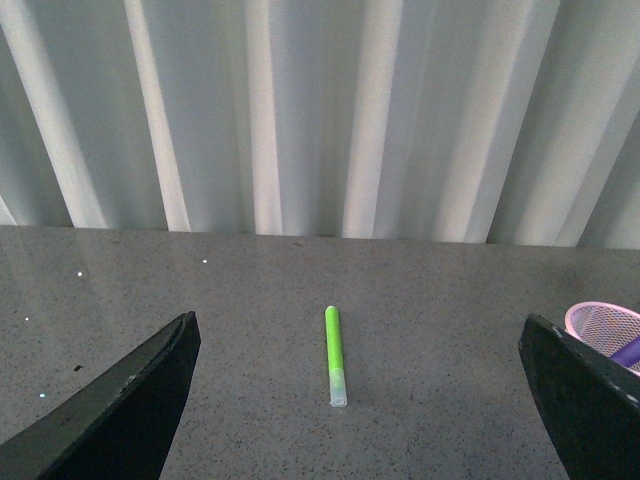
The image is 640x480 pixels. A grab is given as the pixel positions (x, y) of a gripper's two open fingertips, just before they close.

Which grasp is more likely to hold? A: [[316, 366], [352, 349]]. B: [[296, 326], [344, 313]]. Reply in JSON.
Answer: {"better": "A", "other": "off_balance"}

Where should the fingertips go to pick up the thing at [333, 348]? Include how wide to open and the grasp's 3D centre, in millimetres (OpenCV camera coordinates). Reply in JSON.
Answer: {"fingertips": [[318, 353], [350, 353]], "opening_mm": 36, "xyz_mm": [17, 120, 447]}

